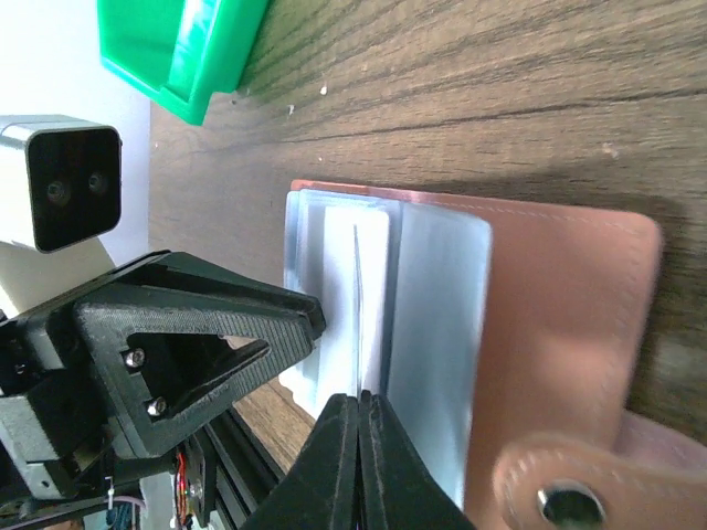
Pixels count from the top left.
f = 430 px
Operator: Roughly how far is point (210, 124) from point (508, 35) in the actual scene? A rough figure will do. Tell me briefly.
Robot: Looks like 28 cm.
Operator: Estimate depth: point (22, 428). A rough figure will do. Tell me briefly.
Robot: Approximately 14 cm.
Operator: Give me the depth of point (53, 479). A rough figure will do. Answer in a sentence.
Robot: It's about 14 cm away.
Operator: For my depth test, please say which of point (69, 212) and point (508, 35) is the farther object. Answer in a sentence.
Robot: That would be point (69, 212).
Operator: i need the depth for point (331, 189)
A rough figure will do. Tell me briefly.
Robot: Around 19 cm.
